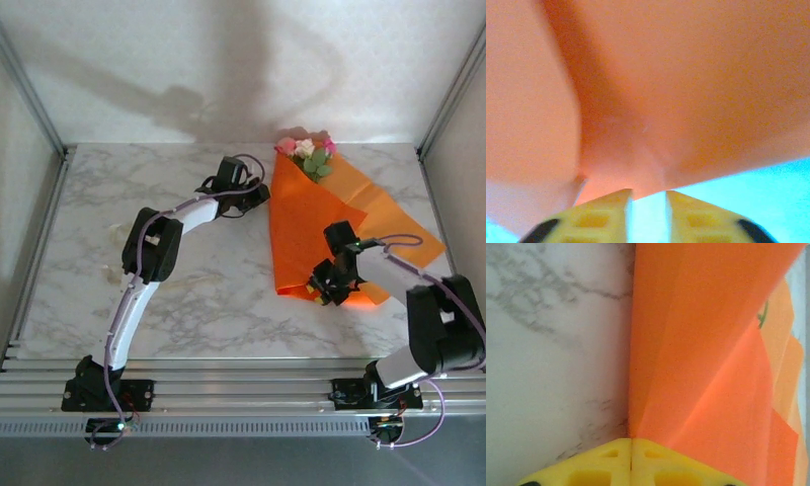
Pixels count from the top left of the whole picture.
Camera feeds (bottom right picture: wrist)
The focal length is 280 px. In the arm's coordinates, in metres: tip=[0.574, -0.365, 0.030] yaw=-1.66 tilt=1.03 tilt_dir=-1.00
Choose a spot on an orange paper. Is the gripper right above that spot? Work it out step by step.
Orange paper: at (710, 323)
Where the gripper would land: (608, 449)
Gap right in the picture ≈ 0.024 m
Gap up in the picture ≈ 0.045 m
Picture right, in the arm's axes = (cos(yaw), sin(yaw)) = (cos(-1.66), sin(-1.66)) = (-0.089, -0.996)
Picture up, in the arm's axes = (-sin(yaw), cos(yaw)) = (0.996, -0.089)
Move = gap right × picture right + gap up × picture up = 0.024 × (-0.089, -0.996) + 0.045 × (0.996, -0.089) = (0.043, -0.028) m
Target = tip + move = (0.574, -0.365) + (0.043, -0.028) = (0.617, -0.393) m
Distance to move = √(0.043² + (-0.028)²) = 0.051 m
Lined up (within 0.02 m)? 0.051 ≥ 0.02, so no
